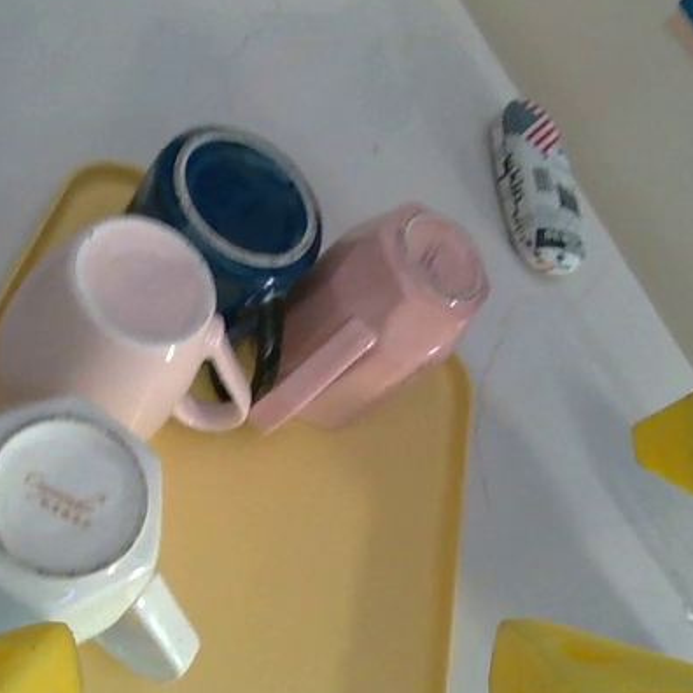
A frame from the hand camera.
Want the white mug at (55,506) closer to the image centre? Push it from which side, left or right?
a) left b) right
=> a
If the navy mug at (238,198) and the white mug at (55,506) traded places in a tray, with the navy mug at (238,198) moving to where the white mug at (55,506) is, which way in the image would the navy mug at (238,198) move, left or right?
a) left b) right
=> a
